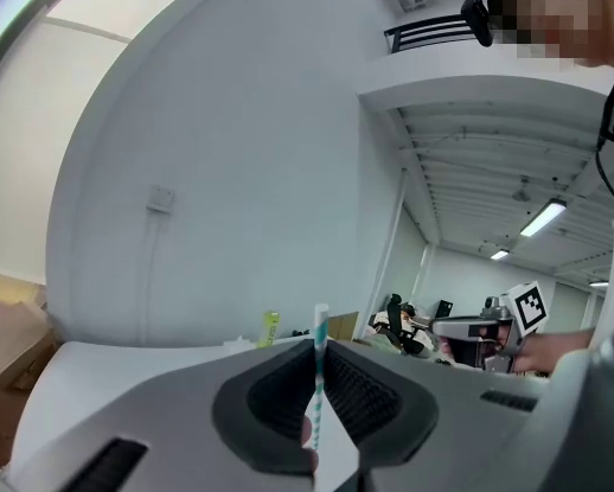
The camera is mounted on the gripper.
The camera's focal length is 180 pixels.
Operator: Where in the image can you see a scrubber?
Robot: I don't see the scrubber anywhere in the frame.
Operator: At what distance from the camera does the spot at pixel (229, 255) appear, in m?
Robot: 0.7 m.
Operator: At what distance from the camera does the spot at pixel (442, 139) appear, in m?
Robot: 1.4 m.
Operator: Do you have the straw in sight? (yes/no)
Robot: Yes.
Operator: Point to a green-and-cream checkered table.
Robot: I can't see the green-and-cream checkered table here.
